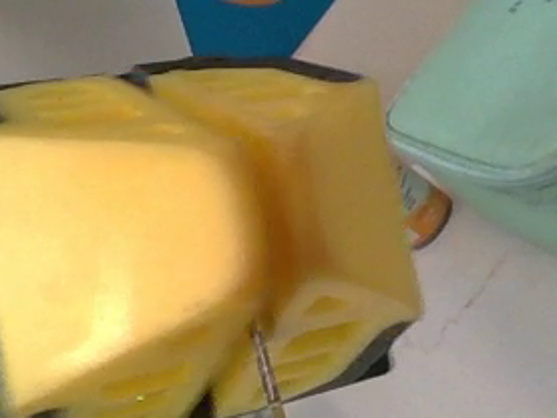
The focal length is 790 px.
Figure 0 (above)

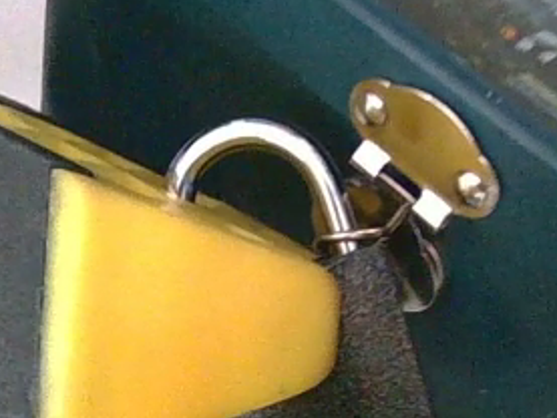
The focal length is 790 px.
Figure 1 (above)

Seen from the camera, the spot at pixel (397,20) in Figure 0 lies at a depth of 699 millimeters.
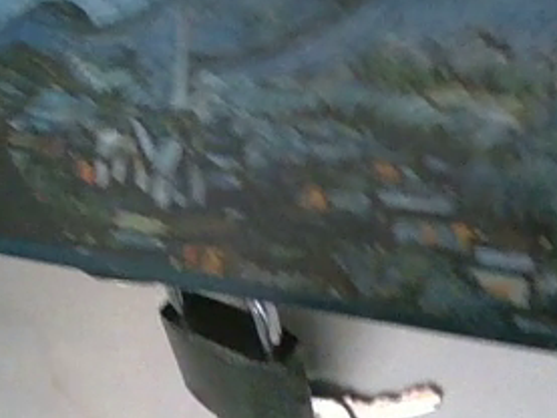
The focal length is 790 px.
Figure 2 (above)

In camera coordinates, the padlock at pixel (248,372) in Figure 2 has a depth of 157 millimeters.
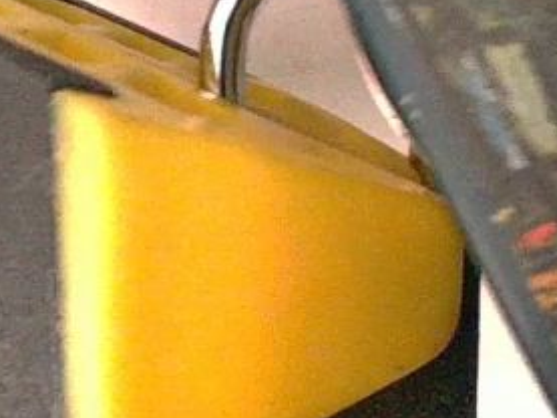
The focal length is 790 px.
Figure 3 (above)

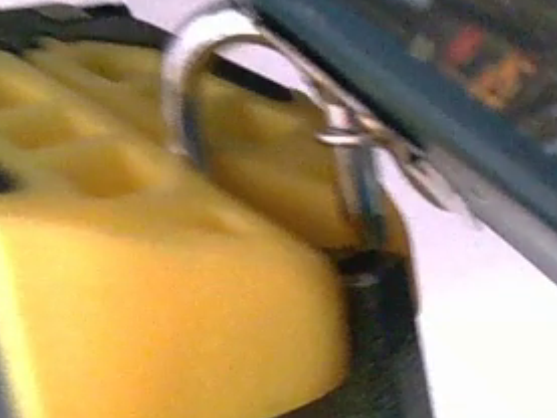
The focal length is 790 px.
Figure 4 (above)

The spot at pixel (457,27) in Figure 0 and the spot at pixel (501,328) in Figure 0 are 205 millimeters apart.
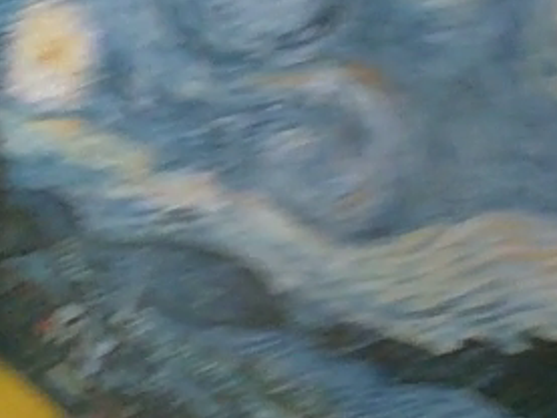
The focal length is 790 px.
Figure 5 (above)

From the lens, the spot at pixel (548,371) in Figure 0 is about 424 millimeters away.
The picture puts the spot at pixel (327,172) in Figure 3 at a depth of 66 millimeters.
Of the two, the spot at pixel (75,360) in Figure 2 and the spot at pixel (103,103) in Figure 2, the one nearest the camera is the spot at pixel (103,103) in Figure 2.
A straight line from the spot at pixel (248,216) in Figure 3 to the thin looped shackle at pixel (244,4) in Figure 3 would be 28 millimeters long.
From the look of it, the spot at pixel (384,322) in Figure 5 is 123 millimeters from the camera.
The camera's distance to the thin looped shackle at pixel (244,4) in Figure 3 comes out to 80 millimeters.
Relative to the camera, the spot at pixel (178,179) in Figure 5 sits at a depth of 140 millimeters.
